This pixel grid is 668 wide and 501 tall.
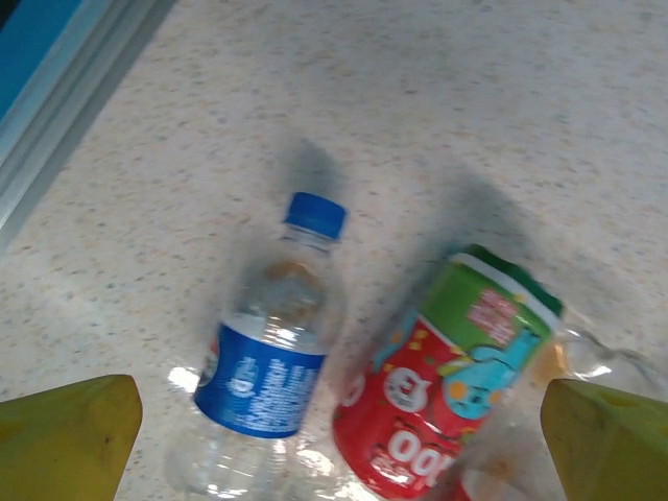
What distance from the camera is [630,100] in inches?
9.38

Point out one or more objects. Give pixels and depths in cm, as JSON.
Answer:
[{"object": "blue-labelled bottle", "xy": [273, 355], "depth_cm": 18.0}, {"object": "metal frame post", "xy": [63, 115], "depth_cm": 22.1}]

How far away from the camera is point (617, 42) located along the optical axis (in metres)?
0.235

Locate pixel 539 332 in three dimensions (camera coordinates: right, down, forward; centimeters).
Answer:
(9.2, 3.7, 18.1)

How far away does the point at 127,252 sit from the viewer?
22.8 cm

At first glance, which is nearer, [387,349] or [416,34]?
[387,349]

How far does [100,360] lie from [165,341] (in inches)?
1.52

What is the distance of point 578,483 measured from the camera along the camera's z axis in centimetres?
8.0

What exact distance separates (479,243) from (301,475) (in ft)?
0.571

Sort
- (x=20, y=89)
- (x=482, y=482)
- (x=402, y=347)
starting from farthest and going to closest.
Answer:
1. (x=482, y=482)
2. (x=20, y=89)
3. (x=402, y=347)

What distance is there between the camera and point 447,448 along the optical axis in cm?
18.4

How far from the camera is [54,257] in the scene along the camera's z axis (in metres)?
0.225

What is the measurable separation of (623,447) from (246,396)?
14.4 centimetres

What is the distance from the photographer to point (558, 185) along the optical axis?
239 mm

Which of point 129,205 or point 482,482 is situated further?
point 482,482

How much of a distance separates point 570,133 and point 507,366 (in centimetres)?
14.8

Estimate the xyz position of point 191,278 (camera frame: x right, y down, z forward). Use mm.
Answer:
(-81, 16, 230)

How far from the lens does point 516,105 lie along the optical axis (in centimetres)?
23.5
